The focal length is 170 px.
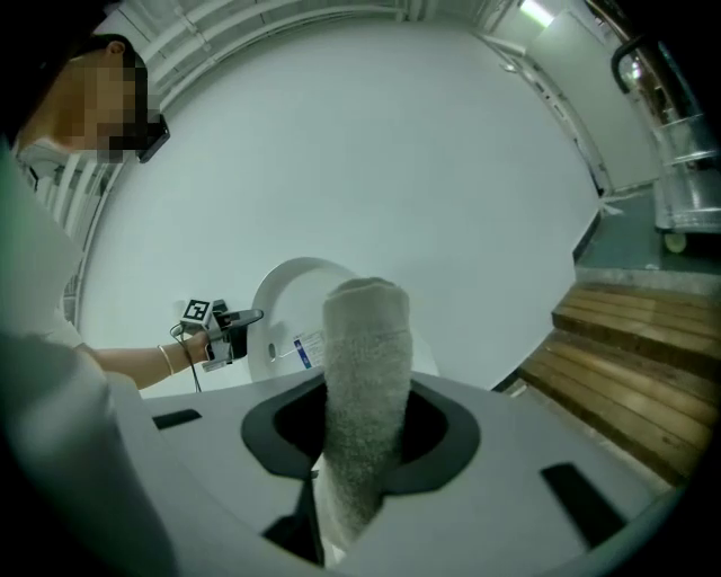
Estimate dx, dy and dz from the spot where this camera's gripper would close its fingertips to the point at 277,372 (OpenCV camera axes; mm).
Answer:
(-215, 175, 293)

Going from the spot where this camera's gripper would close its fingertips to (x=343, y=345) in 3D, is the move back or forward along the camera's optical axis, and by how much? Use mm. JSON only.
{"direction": "back", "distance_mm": 33}

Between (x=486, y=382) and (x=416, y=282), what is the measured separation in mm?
594

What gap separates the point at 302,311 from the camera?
42.9 cm

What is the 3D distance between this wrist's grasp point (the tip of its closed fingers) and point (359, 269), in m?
0.47

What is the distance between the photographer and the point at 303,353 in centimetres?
41.2

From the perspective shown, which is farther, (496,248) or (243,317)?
(496,248)

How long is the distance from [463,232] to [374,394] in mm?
671

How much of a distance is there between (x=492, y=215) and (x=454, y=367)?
0.64 meters

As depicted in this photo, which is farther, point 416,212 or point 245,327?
point 416,212

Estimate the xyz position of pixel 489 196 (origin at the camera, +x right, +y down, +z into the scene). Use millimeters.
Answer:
(527, -372, 558)

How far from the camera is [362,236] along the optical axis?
559 mm

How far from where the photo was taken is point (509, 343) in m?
0.61

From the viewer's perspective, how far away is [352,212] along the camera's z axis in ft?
1.81

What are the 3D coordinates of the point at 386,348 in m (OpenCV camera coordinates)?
(0.011, 0.028, 0.073)

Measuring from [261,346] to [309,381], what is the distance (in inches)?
16.38

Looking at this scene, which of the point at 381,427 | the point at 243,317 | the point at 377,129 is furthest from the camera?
the point at 377,129

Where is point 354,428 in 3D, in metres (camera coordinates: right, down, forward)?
(-0.003, 0.068, 0.068)

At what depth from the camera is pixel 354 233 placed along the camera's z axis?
0.56 m

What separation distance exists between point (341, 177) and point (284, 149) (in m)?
0.28

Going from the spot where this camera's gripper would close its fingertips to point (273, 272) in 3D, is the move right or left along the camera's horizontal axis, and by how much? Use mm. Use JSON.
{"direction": "left", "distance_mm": 217}

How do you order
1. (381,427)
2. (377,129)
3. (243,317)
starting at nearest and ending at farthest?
1. (381,427)
2. (243,317)
3. (377,129)

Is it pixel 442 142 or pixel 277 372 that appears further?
pixel 442 142

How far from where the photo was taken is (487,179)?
0.55 metres

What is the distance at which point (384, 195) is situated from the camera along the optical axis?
55.0cm

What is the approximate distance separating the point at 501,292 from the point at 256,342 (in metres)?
0.88

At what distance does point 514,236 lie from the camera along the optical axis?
57.3cm
